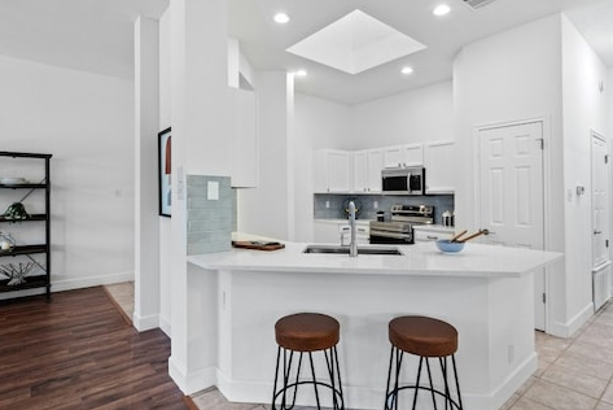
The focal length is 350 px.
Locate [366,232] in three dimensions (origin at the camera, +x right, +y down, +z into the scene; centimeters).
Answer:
(93, 43, 547)

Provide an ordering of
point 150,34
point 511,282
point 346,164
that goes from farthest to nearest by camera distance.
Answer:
point 346,164 > point 150,34 > point 511,282

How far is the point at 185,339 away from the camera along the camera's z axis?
2.42 meters

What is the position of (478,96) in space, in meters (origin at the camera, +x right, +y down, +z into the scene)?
(1.87, -1.18, 3.75)

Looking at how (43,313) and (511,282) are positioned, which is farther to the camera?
(43,313)

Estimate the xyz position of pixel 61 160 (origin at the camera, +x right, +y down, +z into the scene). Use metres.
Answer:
(-3.31, -0.61, 4.87)

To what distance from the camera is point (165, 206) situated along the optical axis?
3248 mm

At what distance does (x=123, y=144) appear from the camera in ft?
17.3

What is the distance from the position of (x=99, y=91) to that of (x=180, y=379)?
435 centimetres

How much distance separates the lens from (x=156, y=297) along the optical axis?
3.58 m

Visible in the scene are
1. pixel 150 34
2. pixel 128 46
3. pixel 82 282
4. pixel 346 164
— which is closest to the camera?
pixel 150 34

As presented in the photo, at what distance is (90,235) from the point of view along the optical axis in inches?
199

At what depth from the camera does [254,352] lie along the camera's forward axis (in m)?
2.30

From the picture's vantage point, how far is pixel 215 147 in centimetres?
245

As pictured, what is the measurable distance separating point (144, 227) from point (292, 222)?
1.99 m

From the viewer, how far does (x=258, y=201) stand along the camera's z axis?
471cm

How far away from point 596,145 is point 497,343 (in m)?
3.23

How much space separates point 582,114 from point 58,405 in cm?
513

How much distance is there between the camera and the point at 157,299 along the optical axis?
3584 millimetres

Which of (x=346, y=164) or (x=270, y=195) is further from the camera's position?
(x=346, y=164)

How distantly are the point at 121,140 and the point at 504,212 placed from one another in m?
5.16

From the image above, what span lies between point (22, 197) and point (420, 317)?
507 centimetres

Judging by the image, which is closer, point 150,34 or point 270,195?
point 150,34
